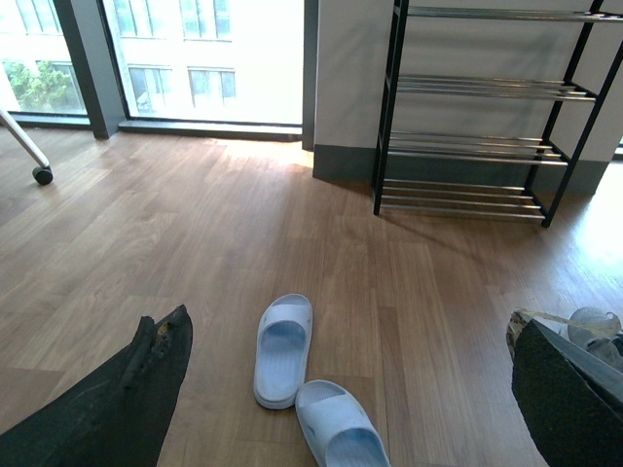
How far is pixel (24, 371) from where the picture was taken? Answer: That's 66.9 cm.
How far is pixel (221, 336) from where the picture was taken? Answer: That's 74.1 cm.
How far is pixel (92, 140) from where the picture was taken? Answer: That's 160.2 cm.
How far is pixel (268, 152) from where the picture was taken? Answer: That's 150.6 cm.
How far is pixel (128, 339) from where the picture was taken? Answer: That's 72.9 cm.
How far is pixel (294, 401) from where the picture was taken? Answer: That's 60.0 cm.
